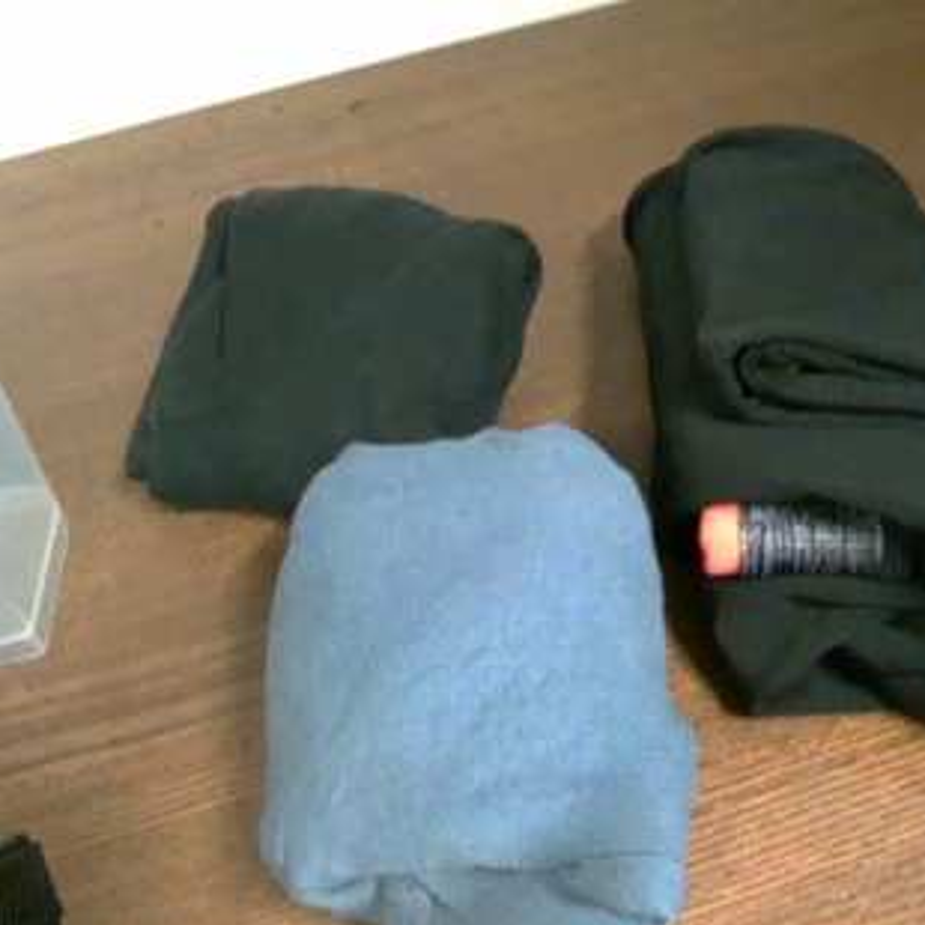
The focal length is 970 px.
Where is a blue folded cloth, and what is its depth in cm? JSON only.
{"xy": [461, 672], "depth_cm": 19.3}
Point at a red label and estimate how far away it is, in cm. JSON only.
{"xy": [723, 541], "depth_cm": 24.4}
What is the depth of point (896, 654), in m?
0.237
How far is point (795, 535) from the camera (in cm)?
24.2
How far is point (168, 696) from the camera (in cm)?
27.6
